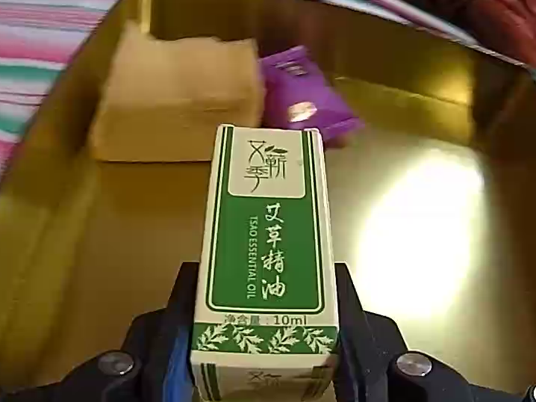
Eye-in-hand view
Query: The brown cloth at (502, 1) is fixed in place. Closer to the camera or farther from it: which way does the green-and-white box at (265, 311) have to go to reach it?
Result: Farther.
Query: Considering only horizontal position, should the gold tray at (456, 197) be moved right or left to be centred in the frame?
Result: Left.
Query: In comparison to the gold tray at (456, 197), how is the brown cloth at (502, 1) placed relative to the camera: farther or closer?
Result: Farther.
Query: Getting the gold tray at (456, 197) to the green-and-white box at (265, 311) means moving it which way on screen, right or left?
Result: Left.
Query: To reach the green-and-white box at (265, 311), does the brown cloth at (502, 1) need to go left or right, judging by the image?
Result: Left.
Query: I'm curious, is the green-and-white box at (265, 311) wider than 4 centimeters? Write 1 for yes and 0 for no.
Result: 0
